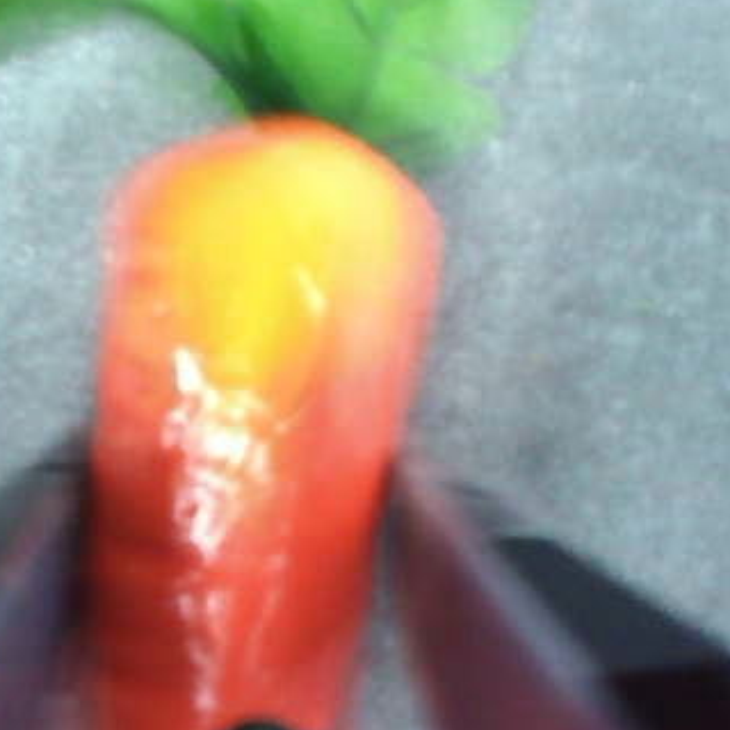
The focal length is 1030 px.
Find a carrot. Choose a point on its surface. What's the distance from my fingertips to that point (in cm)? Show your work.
Where the fingertips would meet: at (243, 457), depth ~ 13.4 cm
Carrot: at (274, 252), depth ~ 11.2 cm
Ahead = object depth - fingertip depth = 11.2 - 13.4 = -2.2 cm
Right of the fingertips ~ 0.3 cm
Down from the fingertips ~ -2.7 cm
Distance = sqrt(ahead**2 + right**2 + down**2) = sqrt((-2.2)**2 + 0.3**2 + (-2.7)**2) = 3.5 cm
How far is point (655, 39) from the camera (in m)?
0.160
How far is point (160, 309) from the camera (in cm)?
11.3
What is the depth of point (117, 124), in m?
0.159
